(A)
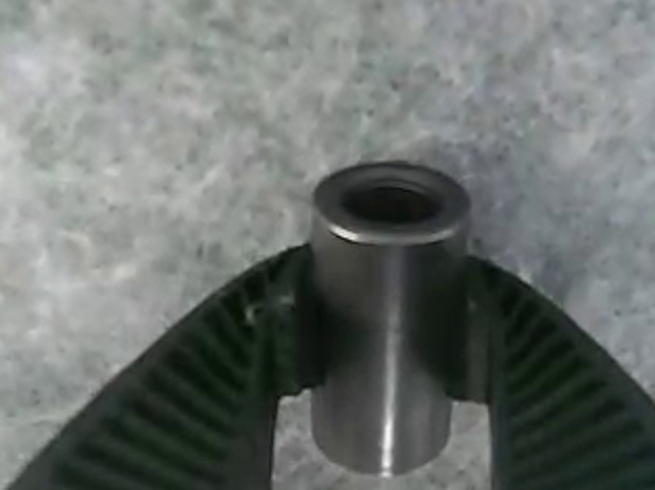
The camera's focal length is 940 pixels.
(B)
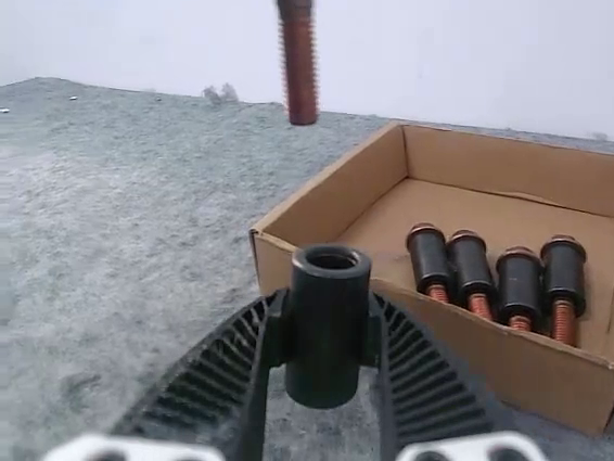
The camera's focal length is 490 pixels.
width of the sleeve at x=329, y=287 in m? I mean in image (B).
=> 0.019 metres
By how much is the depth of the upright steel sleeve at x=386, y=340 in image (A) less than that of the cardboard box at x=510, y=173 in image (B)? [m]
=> 0.194 metres
